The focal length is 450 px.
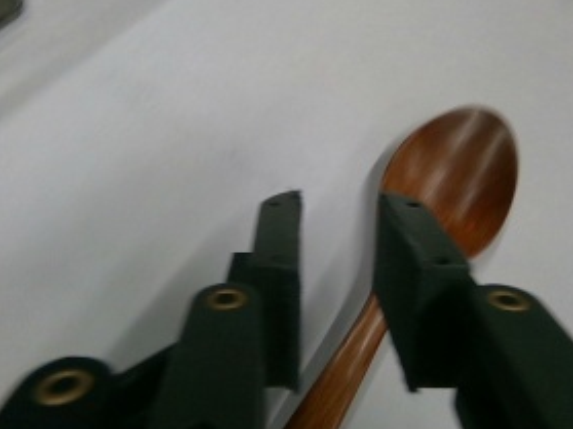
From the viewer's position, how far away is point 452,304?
7.4 centimetres

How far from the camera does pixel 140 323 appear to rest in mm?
125

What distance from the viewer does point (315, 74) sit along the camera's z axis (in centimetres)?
17.8

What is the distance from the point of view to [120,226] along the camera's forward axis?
0.137 metres

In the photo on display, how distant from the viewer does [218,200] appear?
146 mm

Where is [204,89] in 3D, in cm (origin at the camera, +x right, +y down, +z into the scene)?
(-3.1, -4.7, 16.6)

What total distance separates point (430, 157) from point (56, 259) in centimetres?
12.2

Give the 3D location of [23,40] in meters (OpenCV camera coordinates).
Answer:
(-0.097, -0.064, 0.164)

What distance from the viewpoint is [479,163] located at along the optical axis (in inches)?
5.93

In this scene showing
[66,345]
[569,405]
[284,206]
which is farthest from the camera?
[66,345]

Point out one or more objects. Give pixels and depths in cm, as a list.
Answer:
- wooden spoon (454, 175): 14.8 cm

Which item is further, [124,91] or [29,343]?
[124,91]

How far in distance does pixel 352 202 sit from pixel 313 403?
6.6 cm

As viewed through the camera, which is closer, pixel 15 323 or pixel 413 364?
pixel 413 364

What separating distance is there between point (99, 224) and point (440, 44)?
0.536ft

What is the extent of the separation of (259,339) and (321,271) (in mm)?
78

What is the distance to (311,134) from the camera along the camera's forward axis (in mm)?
164

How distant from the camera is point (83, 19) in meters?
0.173
